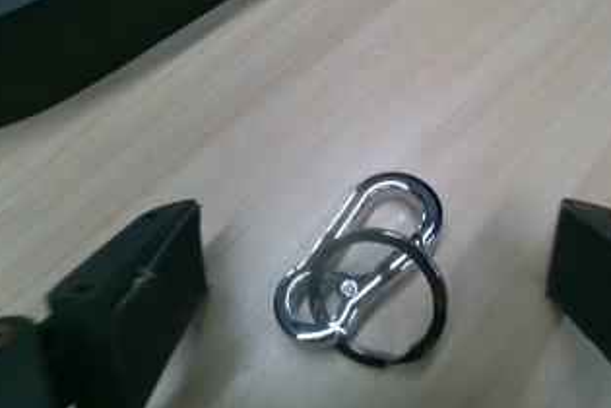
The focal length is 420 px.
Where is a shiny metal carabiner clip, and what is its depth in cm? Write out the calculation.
Location: (359, 290)
Edge pixels: (329, 345), (441, 208)
Size in pixels = sqrt((441 - 329)^2 + (345 - 208)^2) = 177 px
Real size ≈ 4.4 cm
Depth = focal length * real size / size in pixels = 420 * 4.4 / 177 = 10.4 cm
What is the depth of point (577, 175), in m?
0.117
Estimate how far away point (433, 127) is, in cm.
12.2
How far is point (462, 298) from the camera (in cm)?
10.2
